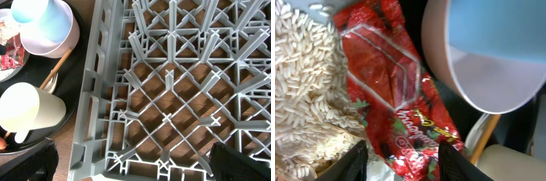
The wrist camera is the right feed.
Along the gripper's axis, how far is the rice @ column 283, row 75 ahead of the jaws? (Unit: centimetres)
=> 1.0cm.
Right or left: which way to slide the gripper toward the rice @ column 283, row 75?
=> Left.
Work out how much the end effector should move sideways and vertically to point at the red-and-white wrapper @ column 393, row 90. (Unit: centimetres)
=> 0.6cm left / 2.8cm up.
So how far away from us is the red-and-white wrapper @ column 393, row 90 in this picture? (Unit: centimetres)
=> 10.1cm.
